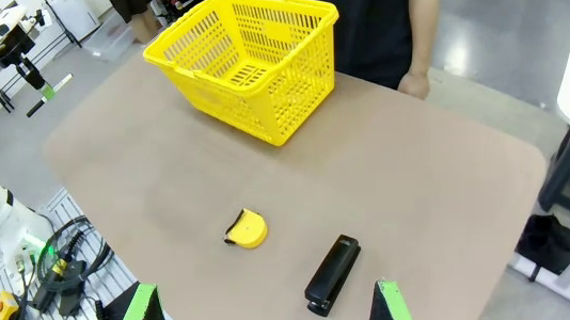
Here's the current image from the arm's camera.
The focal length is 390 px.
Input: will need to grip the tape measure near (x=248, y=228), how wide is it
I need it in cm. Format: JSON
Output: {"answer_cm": 6.1}
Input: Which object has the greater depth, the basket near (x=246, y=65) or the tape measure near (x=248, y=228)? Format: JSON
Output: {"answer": "basket"}
